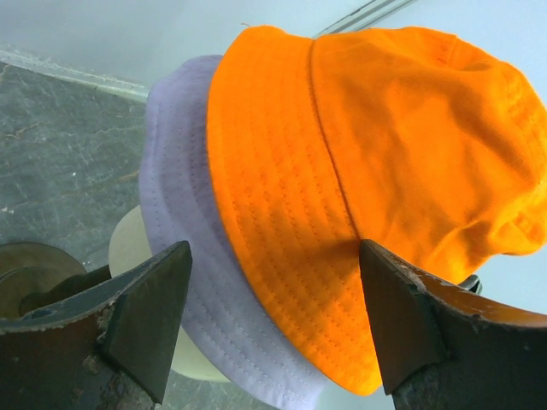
If the camera's view of one object were obstructed by the other after lining them up, which would be getting obstructed, the mannequin seen at (130, 251) or the orange hat seen at (397, 138)? -> the mannequin
In a depth map where nearer surfaces are rendered brighter, which of the orange hat seen at (397, 138) or the mannequin seen at (130, 251) would appear darker? -> the mannequin
Trimming the image from the top edge downward, which of the orange hat seen at (397, 138) or the mannequin seen at (130, 251) stays visible longer? -> the mannequin
Tap the mannequin seen at (130, 251) on its left side, camera view. Does the mannequin seen at (130, 251) end up closer or farther, relative to the orange hat seen at (397, 138)? -> closer
Without any mirroring error, which side of the gripper does the orange hat seen at (397, 138) show up on in the camera image, left or right? -> right
Turn the image a quarter turn counterclockwise. Which of the mannequin seen at (130, 251) or the orange hat seen at (397, 138) would then be further left? -> the orange hat
